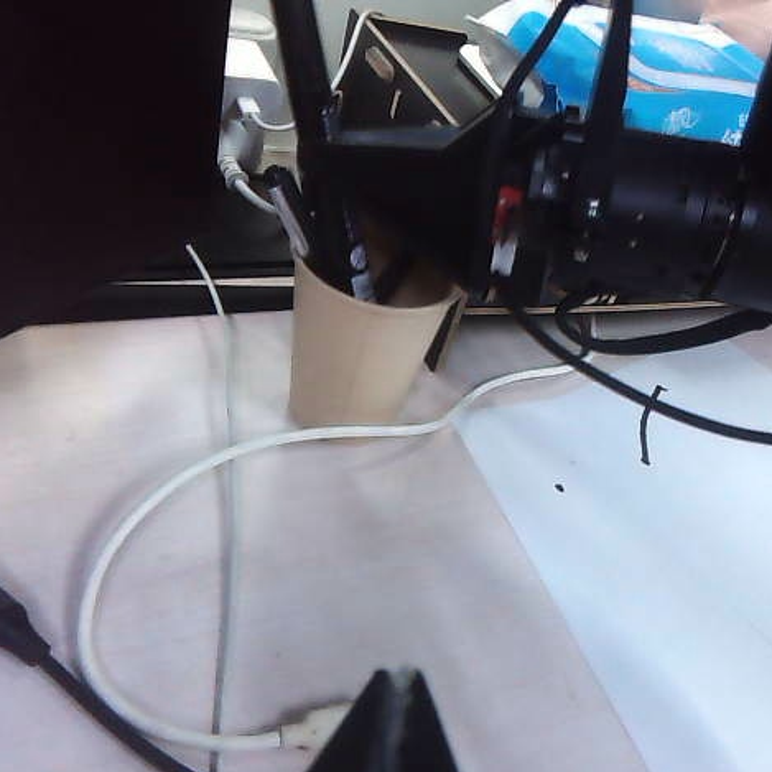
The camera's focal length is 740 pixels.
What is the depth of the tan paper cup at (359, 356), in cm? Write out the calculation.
True span ≈ 5.9 cm
Edges: (291, 341), (420, 371)
Apparent span = √((420 − 291)² + (371 − 341)²) = 132 px
Depth = focal length × true span / apparent span = 740 × 5.9 / 132 = 33.1 cm
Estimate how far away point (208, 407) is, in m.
0.353
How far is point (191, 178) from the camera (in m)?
0.332
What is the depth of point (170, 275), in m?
0.400
